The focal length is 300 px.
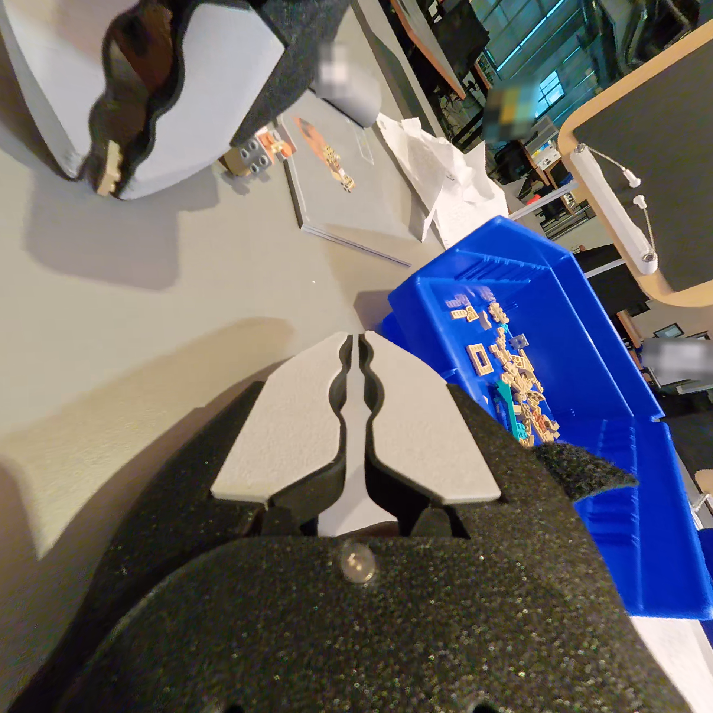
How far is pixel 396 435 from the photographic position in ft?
0.255

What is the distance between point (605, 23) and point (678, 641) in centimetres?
772.9

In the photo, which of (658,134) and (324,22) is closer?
(324,22)

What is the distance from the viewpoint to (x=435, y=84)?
243.6 centimetres

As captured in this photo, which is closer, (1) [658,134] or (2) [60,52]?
(2) [60,52]

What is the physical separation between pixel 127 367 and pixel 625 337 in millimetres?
4188

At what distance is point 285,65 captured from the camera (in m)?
0.112

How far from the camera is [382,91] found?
18.32 inches

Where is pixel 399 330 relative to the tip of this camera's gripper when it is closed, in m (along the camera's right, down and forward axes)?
(0.031, -0.009, 0.073)

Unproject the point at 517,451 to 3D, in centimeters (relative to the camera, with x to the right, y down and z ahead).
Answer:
(4.0, 2.3, 7.4)

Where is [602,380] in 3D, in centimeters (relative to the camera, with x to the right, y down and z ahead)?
(29.3, 2.8, 35.6)

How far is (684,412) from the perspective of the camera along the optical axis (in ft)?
5.895

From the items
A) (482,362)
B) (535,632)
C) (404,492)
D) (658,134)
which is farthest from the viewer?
(658,134)

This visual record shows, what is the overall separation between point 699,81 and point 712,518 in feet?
5.711

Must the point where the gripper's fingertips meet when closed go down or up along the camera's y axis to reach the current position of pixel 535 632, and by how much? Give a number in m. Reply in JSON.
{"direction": "down", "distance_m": 0.049}

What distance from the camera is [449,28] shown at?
8.596 feet

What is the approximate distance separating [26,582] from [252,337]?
0.108 m

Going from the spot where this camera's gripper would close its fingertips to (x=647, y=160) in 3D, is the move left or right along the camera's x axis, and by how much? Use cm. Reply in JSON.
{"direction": "right", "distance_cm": 38.9}

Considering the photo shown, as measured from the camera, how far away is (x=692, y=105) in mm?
383

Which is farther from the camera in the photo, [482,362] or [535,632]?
[482,362]

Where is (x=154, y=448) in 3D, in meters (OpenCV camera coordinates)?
(-0.074, 0.034, 0.110)

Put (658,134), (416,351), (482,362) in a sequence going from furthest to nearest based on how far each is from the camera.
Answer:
1. (658,134)
2. (482,362)
3. (416,351)

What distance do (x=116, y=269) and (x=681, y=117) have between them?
2.109ft

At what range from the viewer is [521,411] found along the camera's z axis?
12.16 inches

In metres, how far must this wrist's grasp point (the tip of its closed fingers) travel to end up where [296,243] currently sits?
0.098

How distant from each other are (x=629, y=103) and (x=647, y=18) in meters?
7.039

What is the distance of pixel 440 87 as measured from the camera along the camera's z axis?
252.8cm
